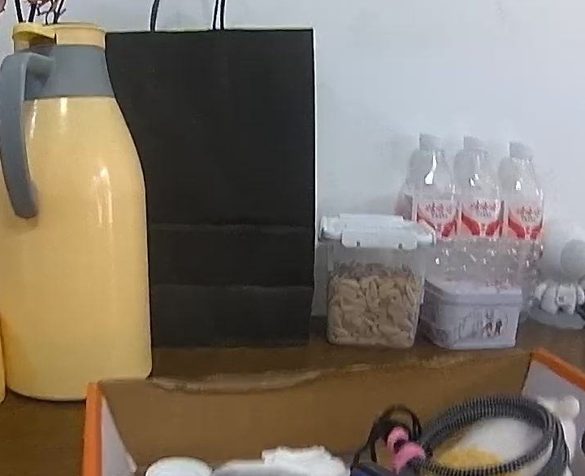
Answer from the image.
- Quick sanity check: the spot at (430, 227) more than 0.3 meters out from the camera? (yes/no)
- yes
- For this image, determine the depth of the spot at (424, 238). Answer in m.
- Its depth is about 0.619 meters.
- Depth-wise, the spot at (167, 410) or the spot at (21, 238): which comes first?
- The spot at (167, 410) is nearer.
